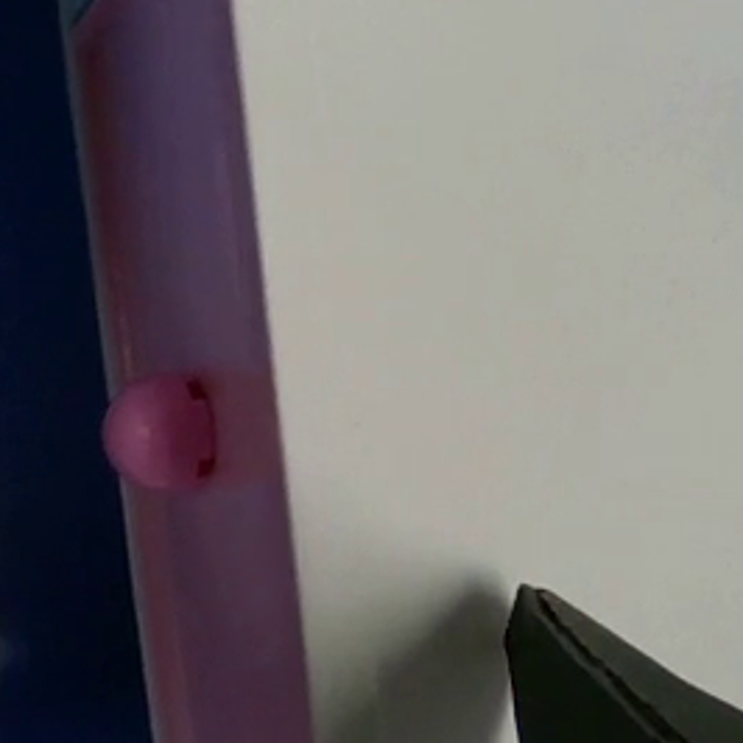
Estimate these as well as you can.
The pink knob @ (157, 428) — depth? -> approximately 16.5 cm
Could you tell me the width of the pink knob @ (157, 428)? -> approximately 1.7 cm
